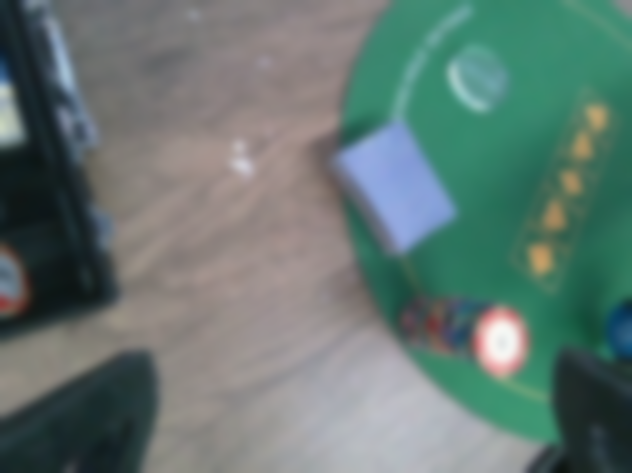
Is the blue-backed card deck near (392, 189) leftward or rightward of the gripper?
Right
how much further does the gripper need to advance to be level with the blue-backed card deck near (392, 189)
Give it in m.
0.226 metres
